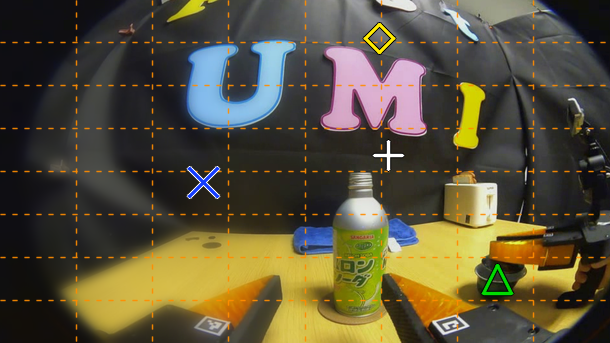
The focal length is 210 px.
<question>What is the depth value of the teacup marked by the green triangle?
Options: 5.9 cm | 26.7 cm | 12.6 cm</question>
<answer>12.6 cm</answer>
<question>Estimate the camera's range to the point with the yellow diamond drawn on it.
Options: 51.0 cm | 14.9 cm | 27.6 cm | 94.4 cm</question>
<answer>51.0 cm</answer>
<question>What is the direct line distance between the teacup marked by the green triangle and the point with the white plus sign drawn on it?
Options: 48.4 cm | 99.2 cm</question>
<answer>48.4 cm</answer>
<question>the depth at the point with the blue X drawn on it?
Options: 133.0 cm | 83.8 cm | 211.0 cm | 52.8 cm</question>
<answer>52.8 cm</answer>
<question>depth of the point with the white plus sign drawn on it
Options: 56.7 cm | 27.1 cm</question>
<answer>56.7 cm</answer>
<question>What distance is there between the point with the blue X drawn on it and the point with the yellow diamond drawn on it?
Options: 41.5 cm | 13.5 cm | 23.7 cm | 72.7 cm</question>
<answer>72.7 cm</answer>
